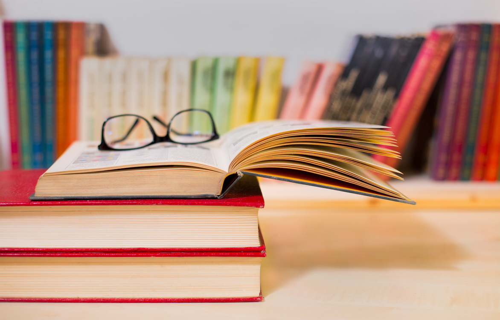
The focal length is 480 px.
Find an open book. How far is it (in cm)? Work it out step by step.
Location: (231, 162)
Endpoints: (39, 180), (396, 153)
Span in the image = √((396 - 39)² + (180 - 153)²) = 358 px
Real span ≈ 38.2 cm
Depth = focal length · real span / span in the image = 480 · 38.2 / 358 = 51.2 cm
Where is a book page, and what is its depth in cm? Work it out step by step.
Location: (135, 157)
Endpoints: (56, 160), (219, 153)
Span in the image = √((219 - 56)² + (160 - 153)²) = 163 px
Real span ≈ 18.3 cm
Depth = focal length · real span / span in the image = 480 · 18.3 / 163 = 53.9 cm
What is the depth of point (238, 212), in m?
0.505
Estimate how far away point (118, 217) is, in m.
0.505
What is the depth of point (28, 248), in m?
0.503
